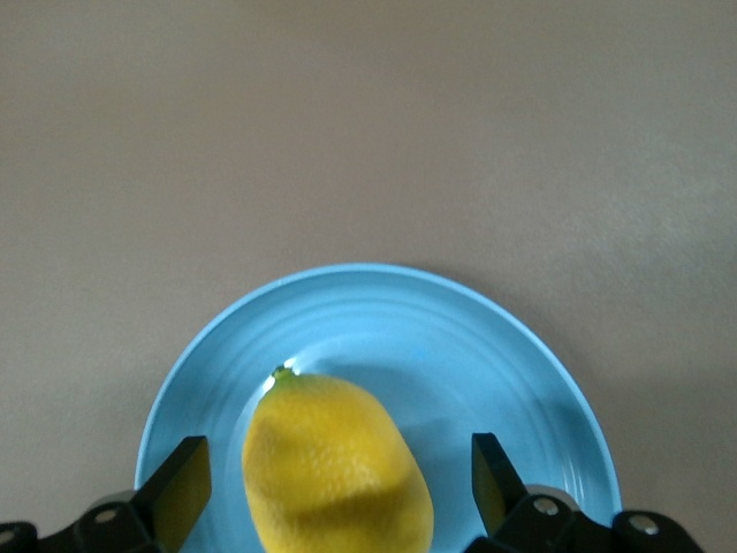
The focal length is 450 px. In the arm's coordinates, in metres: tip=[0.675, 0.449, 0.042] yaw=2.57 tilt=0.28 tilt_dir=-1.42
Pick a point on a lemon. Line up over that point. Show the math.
Lemon: pixel (334, 480)
Spot straight below the gripper: (342, 440)
Offset right in the picture ≈ 0.003 m
Offset up in the picture ≈ -0.006 m
Picture right, in the arm's axes = (cos(yaw), sin(yaw)) = (cos(2.57), sin(2.57)) = (-0.841, 0.541)
Picture up, in the arm's axes = (-sin(yaw), cos(yaw)) = (-0.541, -0.841)
Move = offset right × picture right + offset up × picture up = 0.003 × (-0.841, 0.541) + (-0.006) × (-0.541, -0.841) = (0.001, 0.007) m
Target = tip + move = (0.675, 0.449) + (0.001, 0.007) = (0.676, 0.456) m
Distance to move = √(0.001² + 0.007²) = 0.007 m
Already lined up (within 0.02 m)? 0.007 < 0.02, so yes
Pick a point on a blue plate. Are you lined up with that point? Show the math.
Blue plate: pixel (454, 368)
Spot straight below the gripper: (342, 440)
Offset right in the picture ≈ 0.042 m
Offset up in the picture ≈ 0.023 m
Picture right, in the arm's axes = (cos(yaw), sin(yaw)) = (cos(2.57), sin(2.57)) = (-0.841, 0.541)
Picture up, in the arm's axes = (-sin(yaw), cos(yaw)) = (-0.541, -0.841)
Move = offset right × picture right + offset up × picture up = 0.042 × (-0.841, 0.541) + 0.023 × (-0.541, -0.841) = (-0.048, 0.003) m
Target = tip + move = (0.675, 0.449) + (-0.048, 0.003) = (0.627, 0.452) m
Distance to move = √((-0.048)² + 0.003²) = 0.048 m
Lined up (within 0.02 m)? 0.048 ≥ 0.02, so no
